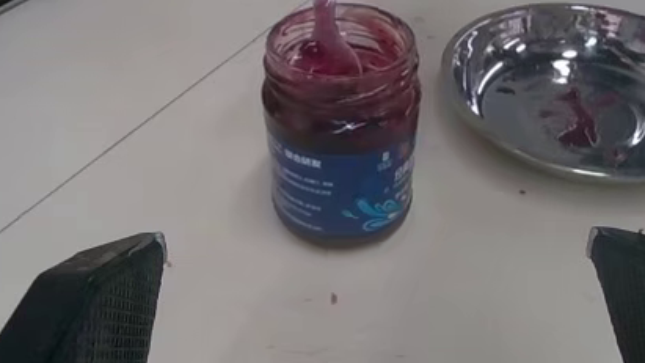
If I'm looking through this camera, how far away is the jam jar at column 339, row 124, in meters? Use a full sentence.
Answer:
The distance from the camera to the jam jar at column 339, row 124 is 0.213 m.
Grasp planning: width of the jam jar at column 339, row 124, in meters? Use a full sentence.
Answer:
To fit around the jam jar at column 339, row 124, the fingers should spread 0.054 m.
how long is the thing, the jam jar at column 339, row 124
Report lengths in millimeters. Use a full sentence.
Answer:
The actual length of the jam jar at column 339, row 124 is close to 90 mm.
